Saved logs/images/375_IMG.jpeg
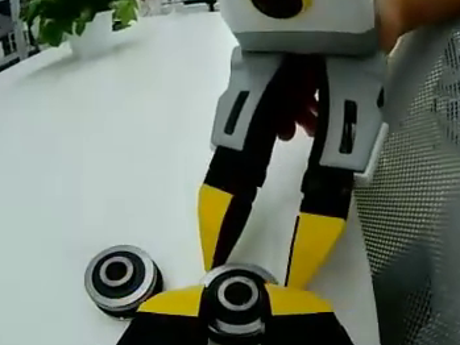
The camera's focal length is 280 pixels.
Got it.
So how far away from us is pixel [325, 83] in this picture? 5.1 inches
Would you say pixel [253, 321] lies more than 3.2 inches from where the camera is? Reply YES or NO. YES
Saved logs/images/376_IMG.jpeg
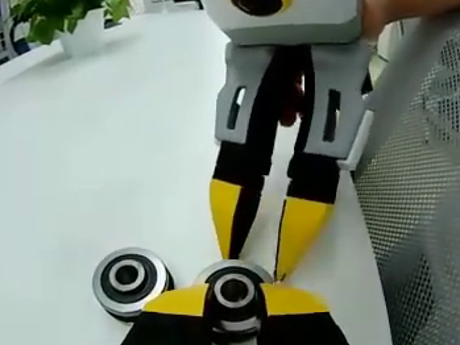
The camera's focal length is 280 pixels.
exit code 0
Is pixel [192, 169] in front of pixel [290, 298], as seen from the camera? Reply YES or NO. NO
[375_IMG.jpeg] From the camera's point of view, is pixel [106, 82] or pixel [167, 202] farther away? pixel [106, 82]
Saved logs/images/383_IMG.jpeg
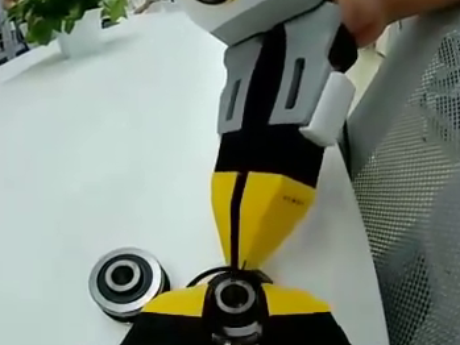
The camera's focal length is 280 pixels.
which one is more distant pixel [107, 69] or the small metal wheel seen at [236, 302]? pixel [107, 69]
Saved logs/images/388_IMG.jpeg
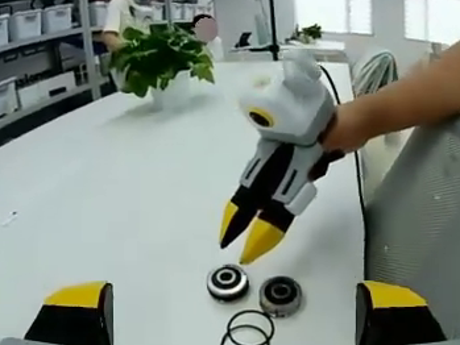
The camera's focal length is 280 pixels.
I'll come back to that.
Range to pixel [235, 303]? 10.4 inches
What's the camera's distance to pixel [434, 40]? 159.7 inches
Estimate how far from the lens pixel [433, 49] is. 150.5 inches
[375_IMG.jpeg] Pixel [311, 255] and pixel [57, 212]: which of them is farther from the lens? pixel [57, 212]
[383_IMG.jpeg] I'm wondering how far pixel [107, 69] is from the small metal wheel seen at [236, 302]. 20.8 inches
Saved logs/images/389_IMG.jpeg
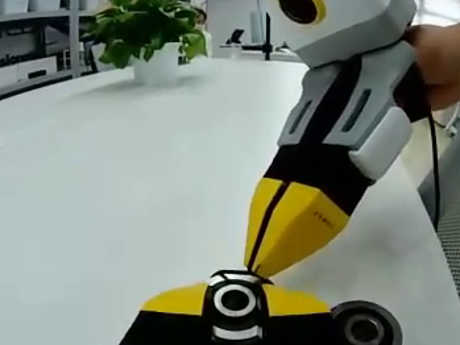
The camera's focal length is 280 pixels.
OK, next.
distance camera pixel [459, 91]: 5.4 inches
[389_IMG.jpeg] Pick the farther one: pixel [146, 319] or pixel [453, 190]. pixel [453, 190]
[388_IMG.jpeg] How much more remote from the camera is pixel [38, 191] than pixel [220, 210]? 3.4 inches
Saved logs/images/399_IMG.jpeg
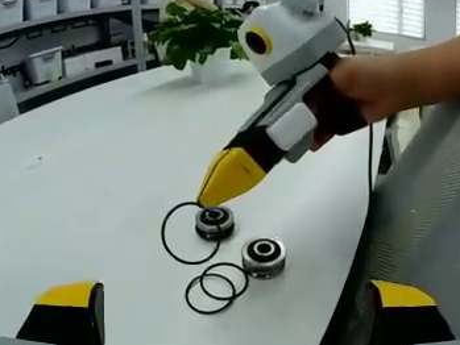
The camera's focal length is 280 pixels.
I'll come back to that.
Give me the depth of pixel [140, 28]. 89.7 inches
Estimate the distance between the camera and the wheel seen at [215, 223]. 11.4 inches
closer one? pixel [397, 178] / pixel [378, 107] pixel [378, 107]
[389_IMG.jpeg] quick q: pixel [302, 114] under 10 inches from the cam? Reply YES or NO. YES
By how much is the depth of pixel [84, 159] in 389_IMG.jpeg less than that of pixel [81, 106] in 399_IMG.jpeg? 21.6 inches
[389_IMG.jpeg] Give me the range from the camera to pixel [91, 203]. 8.8 inches
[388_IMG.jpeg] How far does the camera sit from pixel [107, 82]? 99.3 inches
